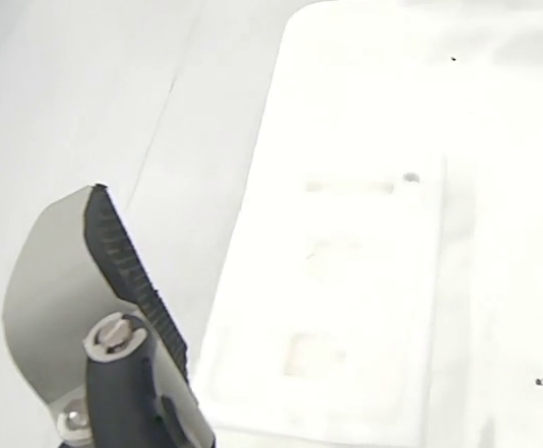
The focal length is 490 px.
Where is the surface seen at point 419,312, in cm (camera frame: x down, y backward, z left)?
(7.7, -40.9, -12.6)

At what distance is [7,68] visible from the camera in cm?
202.4

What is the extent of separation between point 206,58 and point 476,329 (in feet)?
4.84

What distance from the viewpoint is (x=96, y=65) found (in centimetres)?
185.3

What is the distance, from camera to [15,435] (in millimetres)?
1256

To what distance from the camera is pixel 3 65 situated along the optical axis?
6.715ft

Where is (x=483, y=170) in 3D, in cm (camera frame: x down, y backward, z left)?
(-5.6, -48.0, -22.0)

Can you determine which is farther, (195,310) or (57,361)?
(195,310)

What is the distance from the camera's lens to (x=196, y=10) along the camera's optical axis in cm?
182.9

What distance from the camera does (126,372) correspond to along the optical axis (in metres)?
0.09

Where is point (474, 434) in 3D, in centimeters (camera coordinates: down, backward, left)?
(17.1, -37.1, -16.0)

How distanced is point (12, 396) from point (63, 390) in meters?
1.39

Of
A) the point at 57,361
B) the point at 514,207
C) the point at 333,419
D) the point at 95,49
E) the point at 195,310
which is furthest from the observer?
the point at 95,49

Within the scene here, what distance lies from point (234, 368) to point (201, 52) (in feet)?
4.79

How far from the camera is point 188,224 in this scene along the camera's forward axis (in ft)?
4.51

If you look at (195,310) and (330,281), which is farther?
(195,310)

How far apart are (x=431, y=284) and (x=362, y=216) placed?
9.5cm

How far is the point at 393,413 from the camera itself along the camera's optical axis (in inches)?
14.44

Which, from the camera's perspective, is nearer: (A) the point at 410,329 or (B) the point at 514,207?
(A) the point at 410,329

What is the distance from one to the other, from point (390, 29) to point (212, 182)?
864 mm

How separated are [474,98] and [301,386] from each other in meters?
0.37

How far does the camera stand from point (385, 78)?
0.58 m

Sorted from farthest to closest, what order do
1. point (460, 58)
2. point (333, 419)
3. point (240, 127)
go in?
point (240, 127)
point (460, 58)
point (333, 419)
